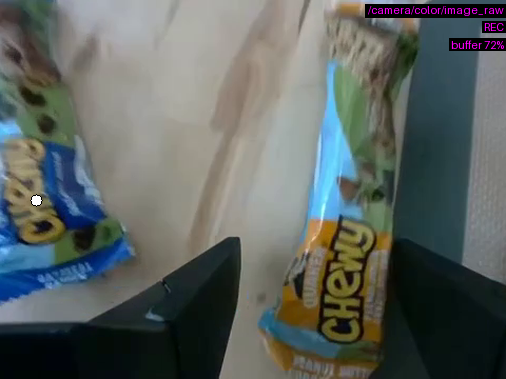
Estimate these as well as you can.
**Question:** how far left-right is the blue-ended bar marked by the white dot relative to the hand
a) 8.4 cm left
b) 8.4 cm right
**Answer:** a)

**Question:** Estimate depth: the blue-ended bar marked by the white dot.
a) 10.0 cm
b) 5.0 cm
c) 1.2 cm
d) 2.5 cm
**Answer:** a)

